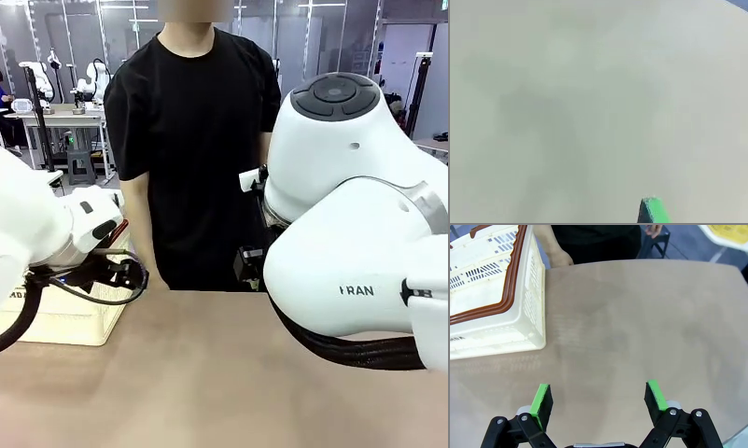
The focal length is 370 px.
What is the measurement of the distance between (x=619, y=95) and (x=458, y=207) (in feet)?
0.748

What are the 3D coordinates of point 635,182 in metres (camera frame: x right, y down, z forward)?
(0.045, 0.086, 0.438)

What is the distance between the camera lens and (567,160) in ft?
1.360

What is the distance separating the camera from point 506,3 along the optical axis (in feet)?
1.372

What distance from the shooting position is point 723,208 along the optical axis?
476 millimetres

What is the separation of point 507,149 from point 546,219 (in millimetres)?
90

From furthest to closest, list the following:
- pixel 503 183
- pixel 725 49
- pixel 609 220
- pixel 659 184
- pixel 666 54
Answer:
pixel 725 49
pixel 666 54
pixel 659 184
pixel 609 220
pixel 503 183

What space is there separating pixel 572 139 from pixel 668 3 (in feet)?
0.775

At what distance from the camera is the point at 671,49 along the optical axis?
0.486 metres

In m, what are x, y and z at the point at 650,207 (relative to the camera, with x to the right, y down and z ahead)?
(0.019, 0.033, 0.126)

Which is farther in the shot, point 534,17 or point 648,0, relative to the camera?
point 648,0

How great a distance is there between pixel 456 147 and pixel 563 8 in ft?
0.693

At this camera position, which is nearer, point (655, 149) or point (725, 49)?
point (655, 149)

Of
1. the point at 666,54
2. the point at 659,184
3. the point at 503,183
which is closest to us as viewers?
the point at 503,183

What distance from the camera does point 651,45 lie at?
47.6 cm

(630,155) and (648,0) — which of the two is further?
(648,0)

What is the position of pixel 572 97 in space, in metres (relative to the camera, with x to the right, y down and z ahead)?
(-0.031, -0.017, 0.428)

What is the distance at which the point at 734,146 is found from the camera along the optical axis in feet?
1.631

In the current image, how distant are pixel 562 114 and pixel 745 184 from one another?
0.282 meters

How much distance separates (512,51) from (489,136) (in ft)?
0.337

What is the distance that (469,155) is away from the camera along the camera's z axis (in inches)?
14.92

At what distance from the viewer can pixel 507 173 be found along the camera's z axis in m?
0.390

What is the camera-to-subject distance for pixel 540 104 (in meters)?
0.414
